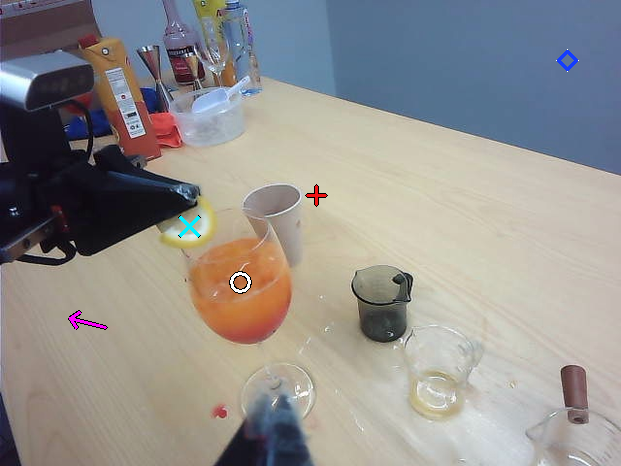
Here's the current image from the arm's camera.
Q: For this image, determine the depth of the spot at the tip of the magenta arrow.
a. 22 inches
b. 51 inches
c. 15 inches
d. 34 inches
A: a
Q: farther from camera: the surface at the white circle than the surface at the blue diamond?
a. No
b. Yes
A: a
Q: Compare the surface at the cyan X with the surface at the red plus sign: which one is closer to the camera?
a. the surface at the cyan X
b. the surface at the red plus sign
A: a
